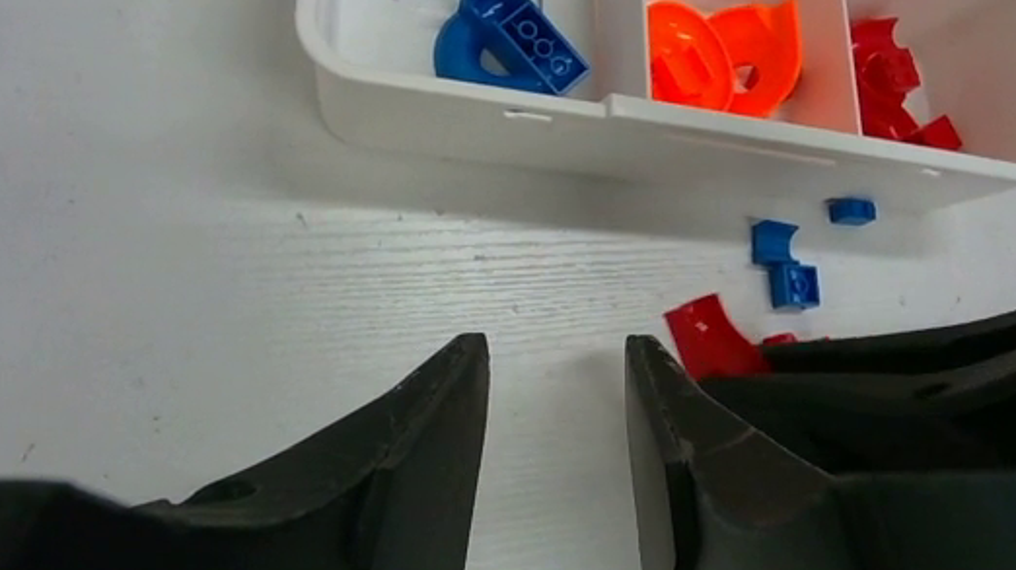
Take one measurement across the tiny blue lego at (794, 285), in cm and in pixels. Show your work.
Real size ≈ 2.0 cm
Edge pixels: (769, 285), (818, 285)
Size in pixels = 818 - 769 = 49 px
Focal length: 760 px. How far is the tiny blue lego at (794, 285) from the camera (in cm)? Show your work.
Depth = focal length · real size / size in pixels = 760 · 2.0 / 49 = 31.0 cm
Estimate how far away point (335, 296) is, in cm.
23.3
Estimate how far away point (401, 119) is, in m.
0.218
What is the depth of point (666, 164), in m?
0.262
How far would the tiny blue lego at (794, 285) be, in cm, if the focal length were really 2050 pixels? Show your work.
Depth = focal length · real size / size in pixels = 2050 · 2.0 / 49 = 83.7 cm
